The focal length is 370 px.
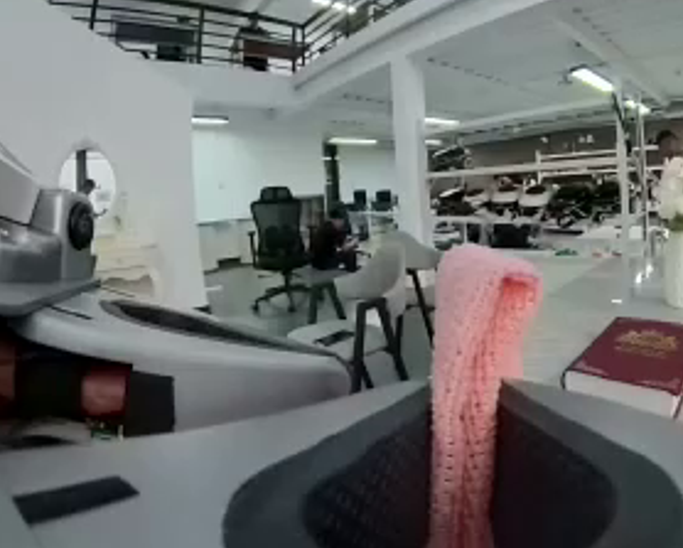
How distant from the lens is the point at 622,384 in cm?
37.8

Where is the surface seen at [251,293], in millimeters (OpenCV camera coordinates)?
(-937, 212, 4095)

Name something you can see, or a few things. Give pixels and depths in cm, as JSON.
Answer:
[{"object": "pink cloth", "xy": [477, 379], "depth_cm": 8.8}]

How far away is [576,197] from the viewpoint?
2.316 m

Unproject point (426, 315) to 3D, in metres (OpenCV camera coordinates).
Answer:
(0.428, 0.225, 1.926)

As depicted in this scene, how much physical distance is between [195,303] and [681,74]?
21.264 feet

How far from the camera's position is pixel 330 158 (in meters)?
5.545

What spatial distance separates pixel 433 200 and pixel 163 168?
2.533 metres

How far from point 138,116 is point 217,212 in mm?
1869

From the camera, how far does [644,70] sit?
3.260 m

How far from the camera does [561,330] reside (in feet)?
2.134

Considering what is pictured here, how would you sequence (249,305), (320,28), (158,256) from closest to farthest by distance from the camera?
(158,256) < (249,305) < (320,28)

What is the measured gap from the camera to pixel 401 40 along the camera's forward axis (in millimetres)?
3202

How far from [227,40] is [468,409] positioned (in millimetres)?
5737

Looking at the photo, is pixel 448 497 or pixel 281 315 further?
pixel 281 315

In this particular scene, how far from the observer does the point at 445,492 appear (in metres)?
0.092

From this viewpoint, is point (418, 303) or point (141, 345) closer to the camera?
point (141, 345)

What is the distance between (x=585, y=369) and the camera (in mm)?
425
